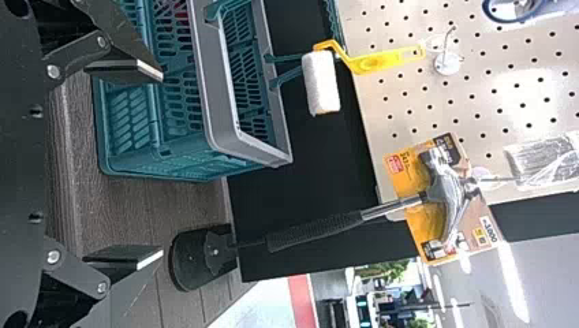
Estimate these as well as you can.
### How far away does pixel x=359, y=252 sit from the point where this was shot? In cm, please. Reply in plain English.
The range from the camera to pixel x=359, y=252 is 46.4 centimetres.

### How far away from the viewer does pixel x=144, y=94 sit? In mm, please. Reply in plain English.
Pixel x=144, y=94 appears at a camera distance of 294 millimetres.

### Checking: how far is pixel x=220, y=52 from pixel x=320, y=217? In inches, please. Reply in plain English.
The Euclidean distance from pixel x=220, y=52 to pixel x=320, y=217 measures 12.0 inches.

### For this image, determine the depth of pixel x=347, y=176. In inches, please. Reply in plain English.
The depth of pixel x=347, y=176 is 18.6 inches.

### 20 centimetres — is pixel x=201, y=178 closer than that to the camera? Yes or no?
no

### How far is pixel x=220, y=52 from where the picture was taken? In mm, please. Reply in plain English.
The estimated depth of pixel x=220, y=52 from the camera is 268 millimetres.

